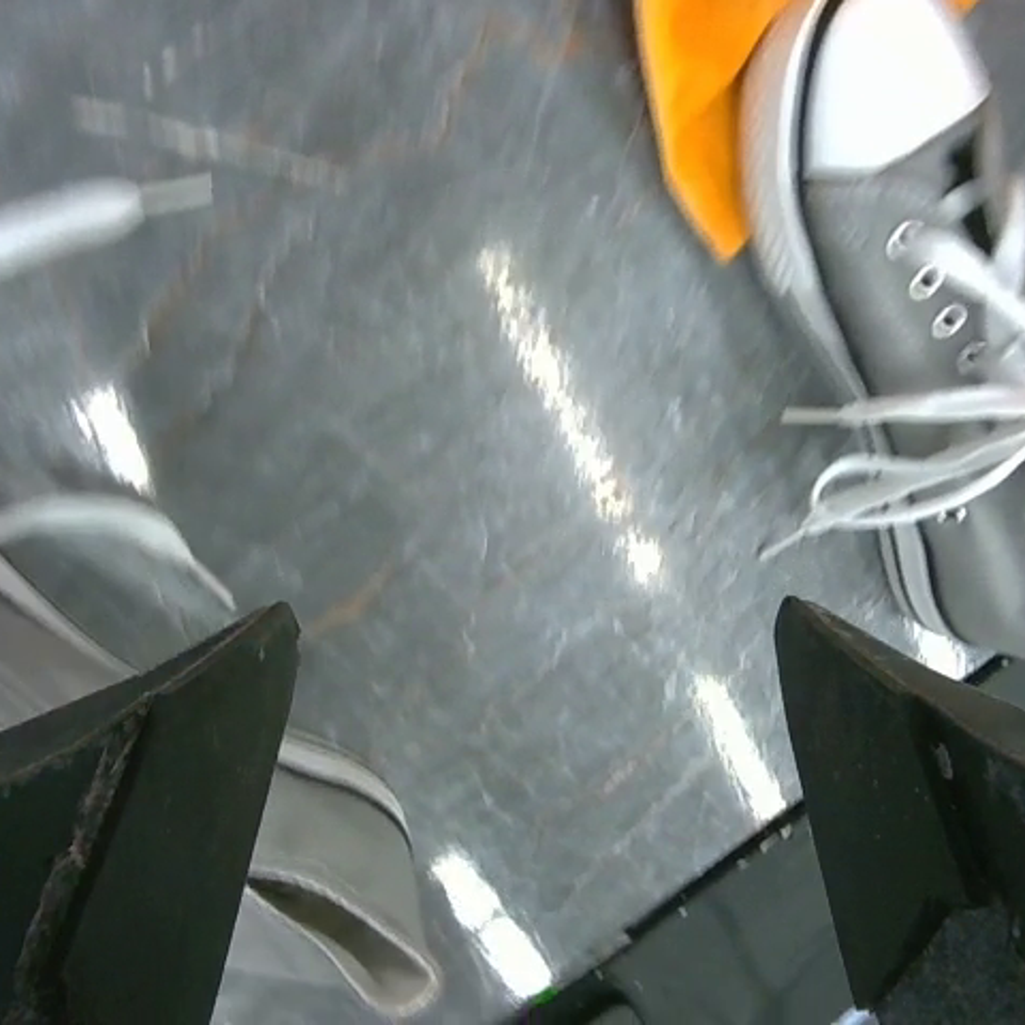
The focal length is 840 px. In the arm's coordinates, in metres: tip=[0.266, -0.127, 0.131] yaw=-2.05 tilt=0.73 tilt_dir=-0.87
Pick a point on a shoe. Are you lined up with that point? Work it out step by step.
Shoe: pixel (889, 214)
Where the gripper would land if lowered straight down: (414, 496)
Error right in the image ≈ 0.134 m
Error up in the image ≈ 0.082 m
Image right, in the arm's axes = (cos(yaw), sin(yaw)) = (cos(-2.05), sin(-2.05)) = (-0.461, -0.887)
Image up, in the arm's axes = (-sin(yaw), cos(yaw)) = (0.887, -0.461)
Move = error right * image right + error up * image up = 0.134 * (-0.461, -0.887) + 0.082 * (0.887, -0.461) = (0.011, -0.157) m
New position = tip + move = (0.266, -0.127) + (0.011, -0.157) = (0.277, -0.284) m
Distance to move = sqrt(0.011^2 + (-0.157)^2) = 0.157 m
Lined up (within 0.02 m)? 0.157 >= 0.02, so no
